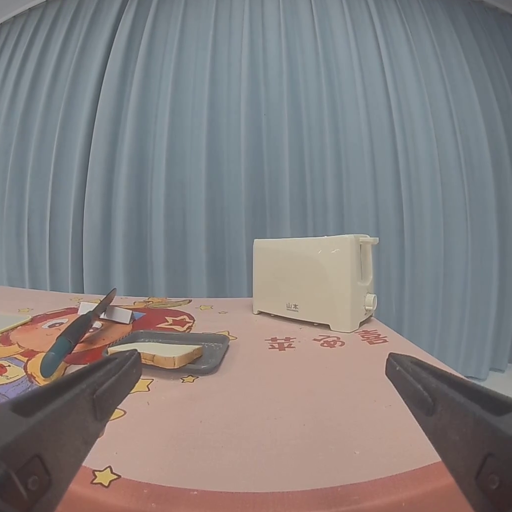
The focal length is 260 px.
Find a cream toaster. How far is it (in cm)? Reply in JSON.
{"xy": [317, 281], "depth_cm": 42.9}
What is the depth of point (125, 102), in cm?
122.9
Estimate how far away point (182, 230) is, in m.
1.173
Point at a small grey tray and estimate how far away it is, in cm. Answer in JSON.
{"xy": [214, 344], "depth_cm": 35.3}
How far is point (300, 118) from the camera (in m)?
1.203
